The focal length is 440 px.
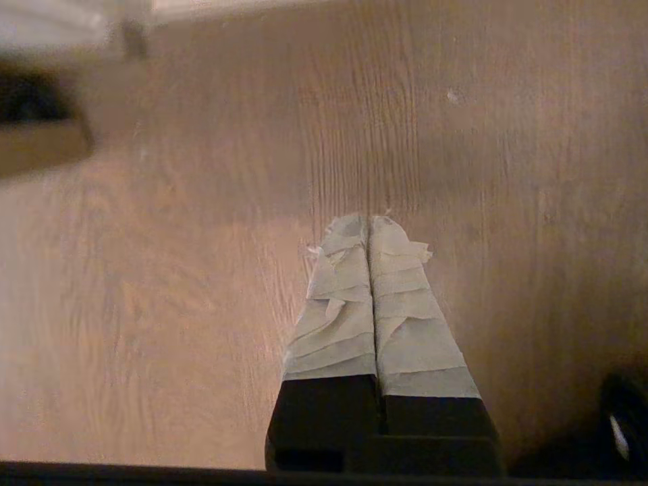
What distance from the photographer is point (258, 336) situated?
0.570 meters

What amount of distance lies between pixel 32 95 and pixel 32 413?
435 millimetres

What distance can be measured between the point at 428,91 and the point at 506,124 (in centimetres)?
9.6

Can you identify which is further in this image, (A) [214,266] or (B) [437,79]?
(A) [214,266]

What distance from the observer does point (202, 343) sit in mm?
573

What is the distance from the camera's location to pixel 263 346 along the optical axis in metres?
0.575

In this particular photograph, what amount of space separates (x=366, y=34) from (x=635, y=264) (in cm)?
43.0

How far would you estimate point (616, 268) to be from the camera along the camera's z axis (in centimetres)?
54.6

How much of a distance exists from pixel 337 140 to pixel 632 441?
494mm

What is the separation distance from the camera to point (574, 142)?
19.60 inches

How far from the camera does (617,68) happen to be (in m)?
0.473

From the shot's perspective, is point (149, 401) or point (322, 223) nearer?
point (322, 223)

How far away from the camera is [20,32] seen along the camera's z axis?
13.79 inches

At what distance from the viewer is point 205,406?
0.604 metres

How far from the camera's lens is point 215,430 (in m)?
0.618

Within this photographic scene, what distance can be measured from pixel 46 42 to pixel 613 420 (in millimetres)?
750

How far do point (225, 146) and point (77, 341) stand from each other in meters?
0.329

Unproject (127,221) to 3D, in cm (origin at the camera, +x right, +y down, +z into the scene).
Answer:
(-23.4, -2.6, 51.9)

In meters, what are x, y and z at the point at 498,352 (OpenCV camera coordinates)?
(0.231, 0.145, 0.581)

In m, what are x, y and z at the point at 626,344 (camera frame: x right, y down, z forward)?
(0.401, 0.135, 0.580)
